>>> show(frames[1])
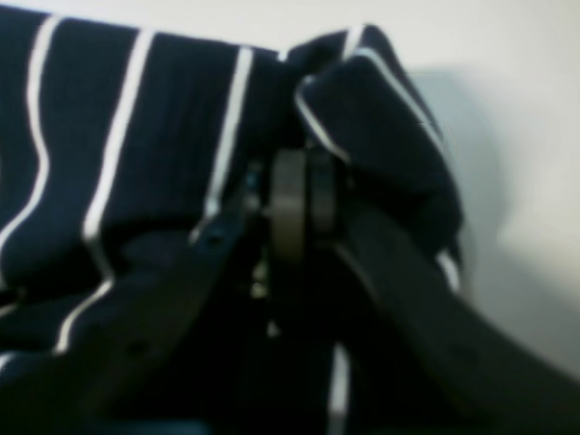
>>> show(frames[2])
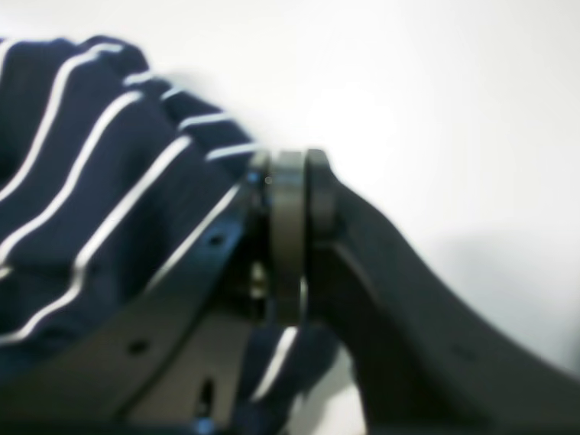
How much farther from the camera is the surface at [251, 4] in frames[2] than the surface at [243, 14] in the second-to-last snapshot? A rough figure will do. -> 0.08 m
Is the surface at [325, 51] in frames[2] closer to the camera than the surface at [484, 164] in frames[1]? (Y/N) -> N
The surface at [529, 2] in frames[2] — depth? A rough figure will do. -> about 0.20 m
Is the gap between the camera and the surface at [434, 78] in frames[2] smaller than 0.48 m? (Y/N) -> Y
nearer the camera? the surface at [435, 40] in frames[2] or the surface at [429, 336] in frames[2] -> the surface at [429, 336] in frames[2]
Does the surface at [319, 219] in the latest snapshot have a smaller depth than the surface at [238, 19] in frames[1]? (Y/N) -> Y
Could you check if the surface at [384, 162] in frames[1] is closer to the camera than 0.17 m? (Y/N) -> Y
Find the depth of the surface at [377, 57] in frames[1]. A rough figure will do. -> about 0.11 m
